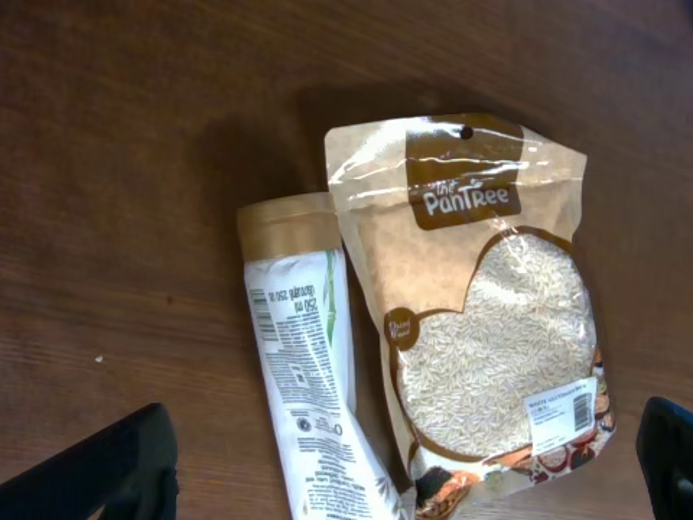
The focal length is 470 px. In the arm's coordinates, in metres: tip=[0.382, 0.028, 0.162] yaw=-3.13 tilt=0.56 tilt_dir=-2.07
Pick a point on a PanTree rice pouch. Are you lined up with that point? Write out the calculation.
PanTree rice pouch: pixel (455, 187)
Going straight down, the gripper lands at: (327, 341)
Error right in the picture ≈ 0.077 m
Error up in the picture ≈ 0.081 m
Picture right, in the arm's axes = (cos(yaw), sin(yaw)) = (cos(-3.13), sin(-3.13)) = (-1.000, -0.012)
Picture up, in the arm's axes = (-sin(yaw), cos(yaw)) = (0.012, -1.000)
Move = error right × picture right + error up × picture up = 0.077 × (-1.000, -0.012) + 0.081 × (0.012, -1.000) = (-0.076, -0.082) m
New position = tip + move = (0.382, 0.028) + (-0.076, -0.082) = (0.306, -0.054) m
Length of the move = √((-0.076)² + (-0.082)²) = 0.112 m
Lined up (within 0.02 m)? 0.112 ≥ 0.02, so no
